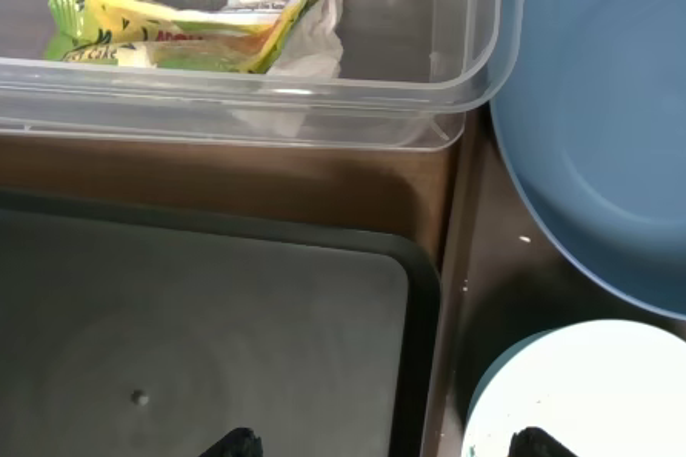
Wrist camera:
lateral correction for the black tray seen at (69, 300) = Left.
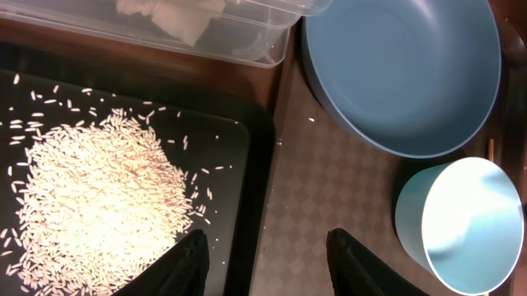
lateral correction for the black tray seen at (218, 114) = Left.
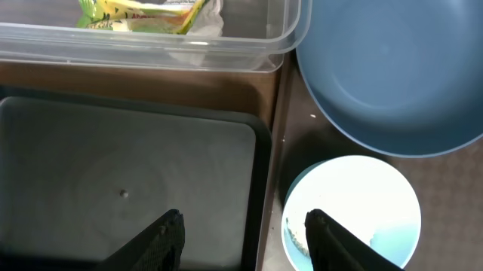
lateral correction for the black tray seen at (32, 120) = Left.
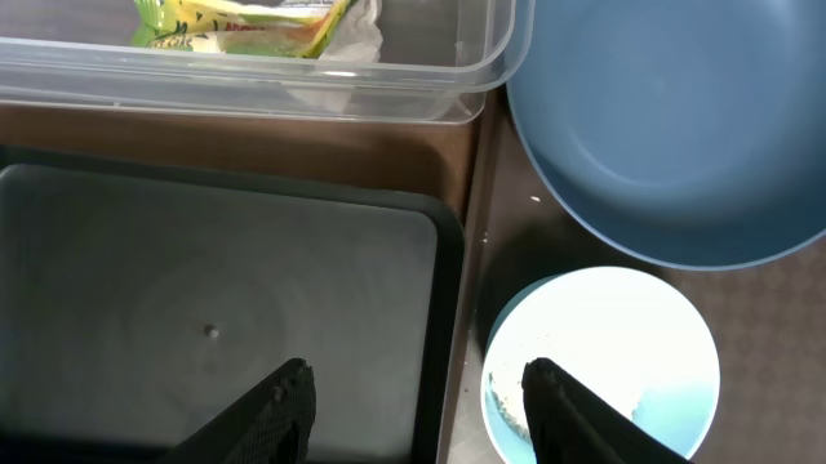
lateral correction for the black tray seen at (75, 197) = Left.
